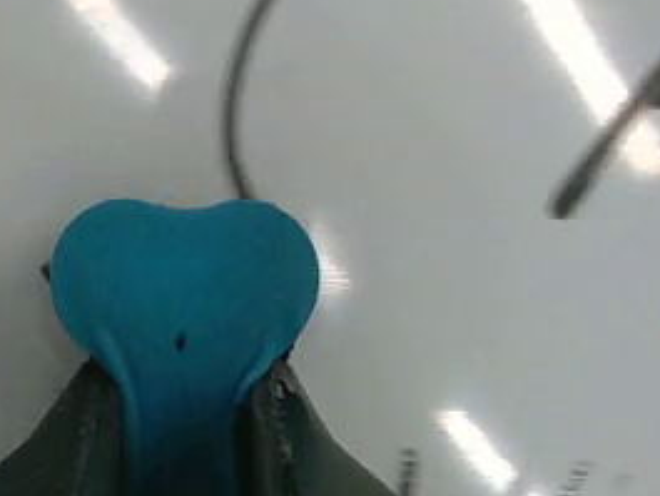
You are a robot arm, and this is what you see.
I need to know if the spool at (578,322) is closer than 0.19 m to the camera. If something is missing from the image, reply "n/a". n/a
what is distance of the teal heart-shaped eraser at (183,287) to the camera
Tell me briefly. If something is missing from the image, reply "n/a". Roughly 0.130 m.
Please compare the surface at (158,494) and the surface at (653,93) and say which is nearer to the camera. Answer in a sentence. The surface at (158,494) is the nearer one.
How far away from the viewer does the surface at (474,347) sit? Answer in a sentence. The surface at (474,347) sits about 0.165 m away.
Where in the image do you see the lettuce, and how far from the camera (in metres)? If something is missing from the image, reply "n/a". n/a
